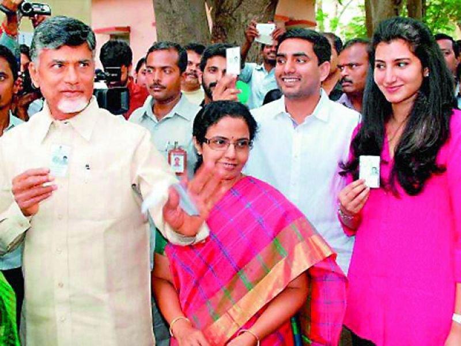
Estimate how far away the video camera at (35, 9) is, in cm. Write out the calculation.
Opposite edges: (18, 7), (51, 11)
Physical size ≈ 22.1 cm
Size in pixels = sqrt((51 - 18)^2 + (11 - 7)^2) = 33 px
Focal length ≈ 620 px
Depth = focal length * physical size / size in pixels = 620 * 22.1 / 33 = 415.2 cm
